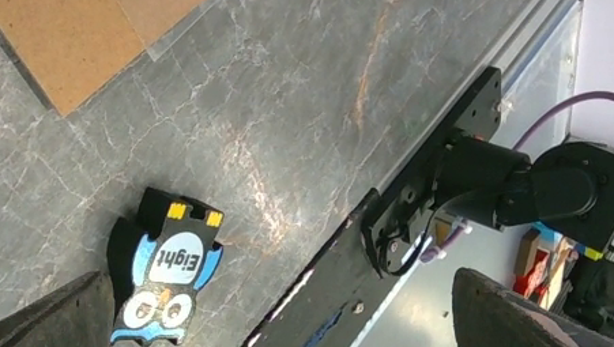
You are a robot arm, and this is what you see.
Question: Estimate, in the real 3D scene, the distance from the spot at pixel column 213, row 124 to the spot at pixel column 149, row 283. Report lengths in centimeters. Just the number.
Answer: 8.0

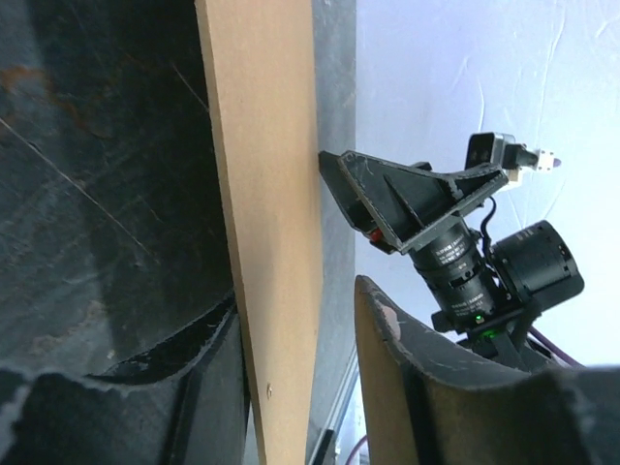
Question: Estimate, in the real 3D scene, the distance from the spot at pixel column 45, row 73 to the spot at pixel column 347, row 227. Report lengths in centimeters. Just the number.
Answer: 46.3

